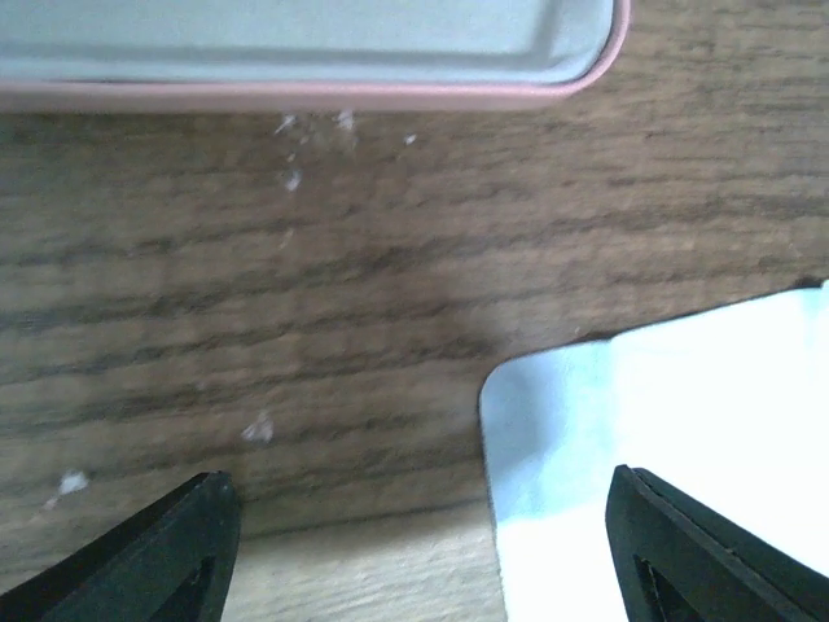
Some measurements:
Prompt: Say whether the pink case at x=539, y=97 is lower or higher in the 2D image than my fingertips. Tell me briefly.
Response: The pink case at x=539, y=97 is higher in the 2D image.

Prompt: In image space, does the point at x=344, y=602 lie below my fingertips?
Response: Yes.

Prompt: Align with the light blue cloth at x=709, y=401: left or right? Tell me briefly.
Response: Right, judging by the image.

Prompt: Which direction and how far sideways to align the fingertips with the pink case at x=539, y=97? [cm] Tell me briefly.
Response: Best guess: 2 cm to the right.

